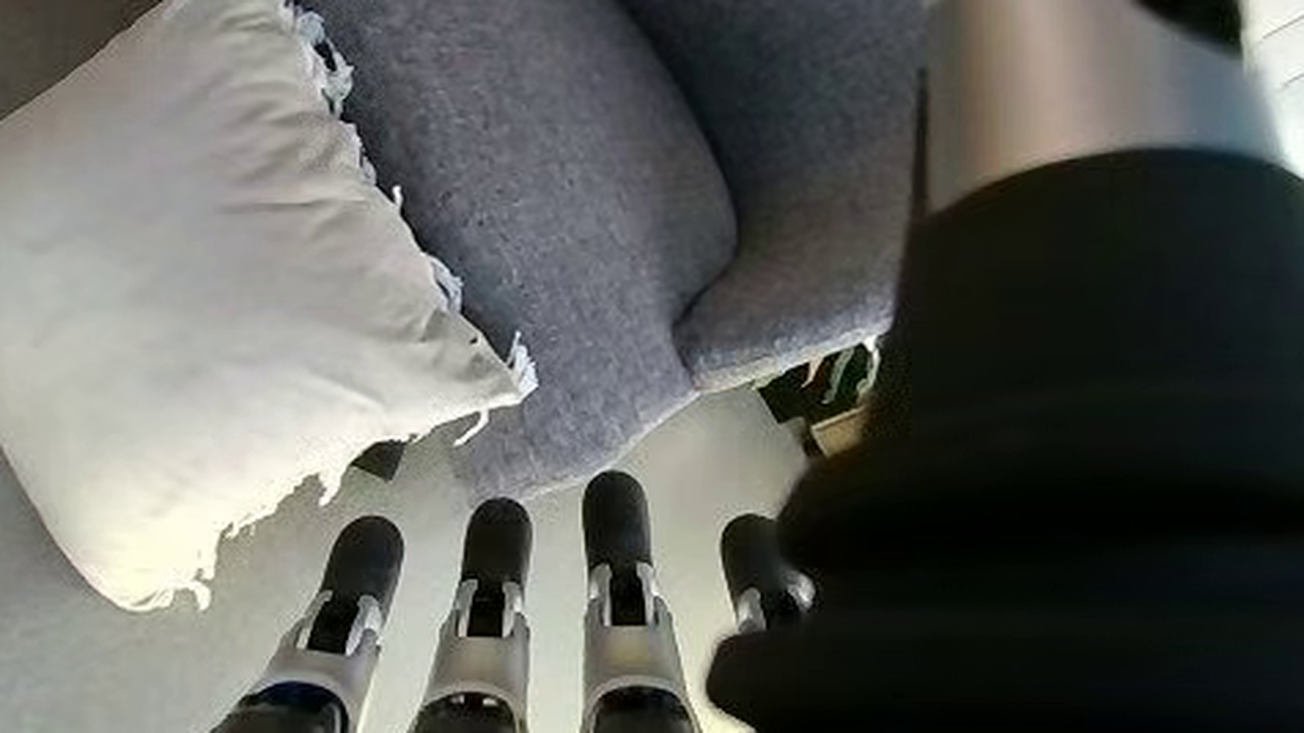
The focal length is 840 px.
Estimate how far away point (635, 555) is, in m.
0.125
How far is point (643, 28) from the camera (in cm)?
105.9
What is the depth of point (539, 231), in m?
0.643
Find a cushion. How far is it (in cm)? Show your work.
Location: (166, 275)
Edges: (66, 79), (315, 474)
Apparent span = √((315 − 66)² + (474 − 79)²) = 467 px
True span ≈ 32.2 cm
Depth = focal length × true span ÷ apparent span = 840 × 32.2 ÷ 467 = 57.9 cm
